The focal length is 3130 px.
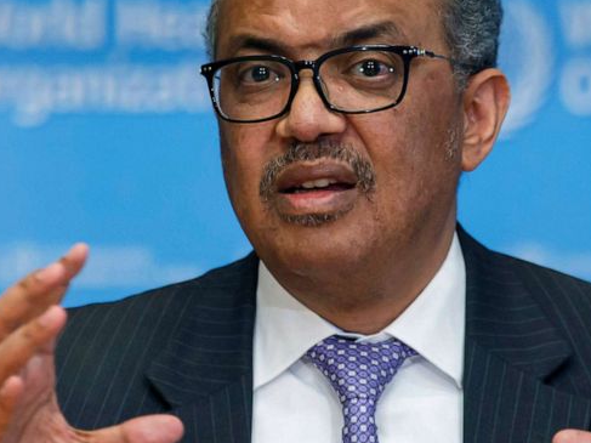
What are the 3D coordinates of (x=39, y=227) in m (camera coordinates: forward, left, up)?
(7.35, 0.60, -0.01)

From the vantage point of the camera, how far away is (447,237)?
5341mm

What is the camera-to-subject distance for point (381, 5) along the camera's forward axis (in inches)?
195

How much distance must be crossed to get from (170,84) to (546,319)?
90.4 inches

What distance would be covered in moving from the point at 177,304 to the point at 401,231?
609 millimetres

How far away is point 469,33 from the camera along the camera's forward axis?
5.29 metres

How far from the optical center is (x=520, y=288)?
211 inches

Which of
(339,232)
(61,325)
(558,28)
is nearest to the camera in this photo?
(61,325)

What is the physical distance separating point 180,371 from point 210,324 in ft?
0.70

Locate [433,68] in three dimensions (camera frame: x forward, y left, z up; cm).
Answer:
(509, -23, 25)

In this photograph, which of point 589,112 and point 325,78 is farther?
point 589,112

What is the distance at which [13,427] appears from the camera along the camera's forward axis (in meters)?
3.81

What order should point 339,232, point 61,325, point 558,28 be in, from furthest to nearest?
1. point 558,28
2. point 339,232
3. point 61,325

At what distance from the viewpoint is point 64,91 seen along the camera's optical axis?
289 inches

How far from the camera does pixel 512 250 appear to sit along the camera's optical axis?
23.8 ft

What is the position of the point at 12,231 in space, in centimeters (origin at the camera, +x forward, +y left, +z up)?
(735, 66, -2)

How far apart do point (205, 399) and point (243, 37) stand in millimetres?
576

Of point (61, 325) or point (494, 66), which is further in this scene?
point (494, 66)

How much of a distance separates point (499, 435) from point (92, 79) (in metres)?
2.80

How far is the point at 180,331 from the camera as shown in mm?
5189

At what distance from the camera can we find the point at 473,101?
5488mm

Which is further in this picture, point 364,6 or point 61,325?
point 364,6

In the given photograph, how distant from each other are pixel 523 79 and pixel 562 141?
0.56ft
